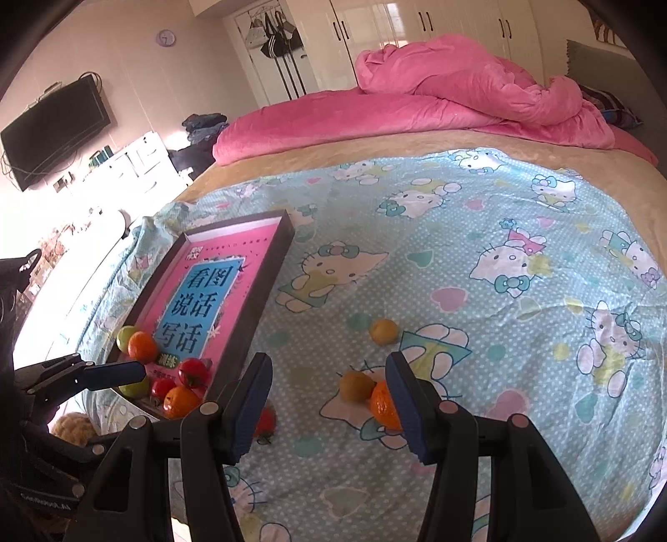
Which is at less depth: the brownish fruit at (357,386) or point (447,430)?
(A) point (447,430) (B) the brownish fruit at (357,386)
(A)
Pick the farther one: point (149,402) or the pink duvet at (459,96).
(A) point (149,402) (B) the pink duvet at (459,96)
(B)
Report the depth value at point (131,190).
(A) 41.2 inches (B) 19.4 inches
(A)
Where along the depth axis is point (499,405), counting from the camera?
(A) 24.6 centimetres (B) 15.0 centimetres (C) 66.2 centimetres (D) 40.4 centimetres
(B)
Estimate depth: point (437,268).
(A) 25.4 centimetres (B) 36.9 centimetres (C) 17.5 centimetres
(A)
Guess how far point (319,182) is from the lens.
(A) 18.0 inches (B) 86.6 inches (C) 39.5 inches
(A)
